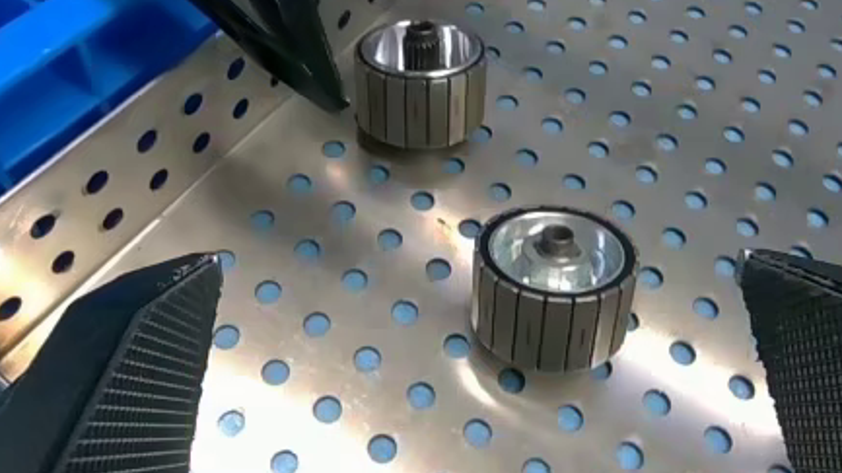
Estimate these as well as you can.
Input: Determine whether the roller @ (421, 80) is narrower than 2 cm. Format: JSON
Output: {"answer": false}
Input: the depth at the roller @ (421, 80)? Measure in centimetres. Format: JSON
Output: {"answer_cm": 21.2}
